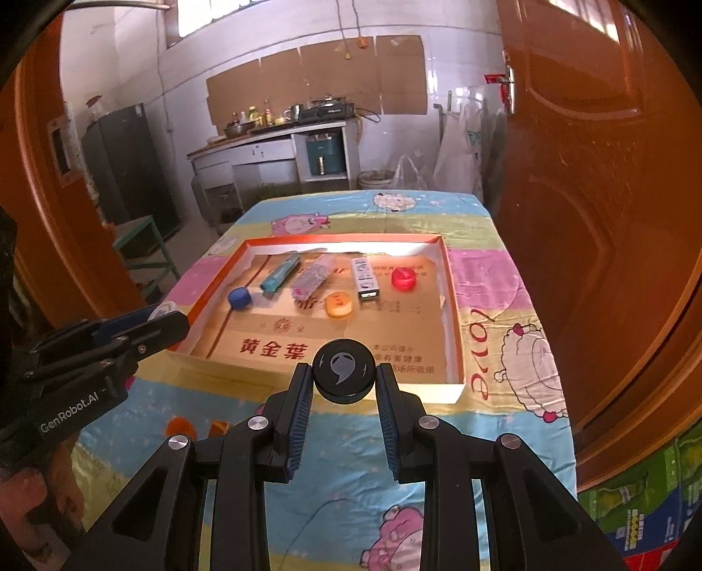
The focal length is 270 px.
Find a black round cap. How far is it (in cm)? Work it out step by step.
Position in the image: (345, 365)
Opposite edges: (312, 371), (375, 371)
Apparent size = 375 − 312 = 63 px
True size ≈ 2.8 cm
Depth = focal length × true size ÷ apparent size = 270 × 2.8 ÷ 63 = 12.0 cm
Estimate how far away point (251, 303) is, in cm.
32.7
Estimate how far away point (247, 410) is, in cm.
22.4
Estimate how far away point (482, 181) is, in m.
1.316
